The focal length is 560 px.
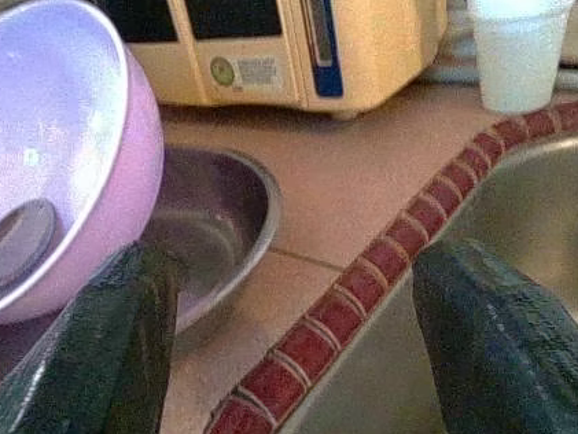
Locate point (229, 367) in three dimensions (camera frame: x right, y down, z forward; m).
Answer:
(-0.021, 0.052, 0.190)

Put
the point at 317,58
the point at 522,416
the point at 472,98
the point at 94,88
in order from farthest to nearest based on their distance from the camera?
1. the point at 472,98
2. the point at 317,58
3. the point at 94,88
4. the point at 522,416

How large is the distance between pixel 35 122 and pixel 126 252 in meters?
0.204

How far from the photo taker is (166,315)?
0.297ft

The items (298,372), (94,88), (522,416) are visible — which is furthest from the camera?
(94,88)

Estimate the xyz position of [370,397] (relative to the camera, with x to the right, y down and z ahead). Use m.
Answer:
(0.032, 0.072, 0.224)

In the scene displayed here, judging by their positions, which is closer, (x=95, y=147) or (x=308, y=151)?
(x=95, y=147)

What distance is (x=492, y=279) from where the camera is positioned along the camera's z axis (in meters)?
0.082

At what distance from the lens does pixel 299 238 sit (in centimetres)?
25.3

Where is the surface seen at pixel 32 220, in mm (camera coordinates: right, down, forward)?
(-122, 2, 255)

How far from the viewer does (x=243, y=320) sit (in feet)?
0.687

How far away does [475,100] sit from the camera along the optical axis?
0.347 meters

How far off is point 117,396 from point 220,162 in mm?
205

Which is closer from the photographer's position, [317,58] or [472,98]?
[317,58]

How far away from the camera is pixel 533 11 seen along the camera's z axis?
290 mm

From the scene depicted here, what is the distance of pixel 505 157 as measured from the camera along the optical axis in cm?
30.5

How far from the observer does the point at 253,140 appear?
1.173ft

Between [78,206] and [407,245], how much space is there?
6.06 inches

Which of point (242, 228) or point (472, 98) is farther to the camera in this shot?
point (472, 98)

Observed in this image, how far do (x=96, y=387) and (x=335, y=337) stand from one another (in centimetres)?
15.1

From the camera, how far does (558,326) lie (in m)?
0.071

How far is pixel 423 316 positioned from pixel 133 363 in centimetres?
5.3
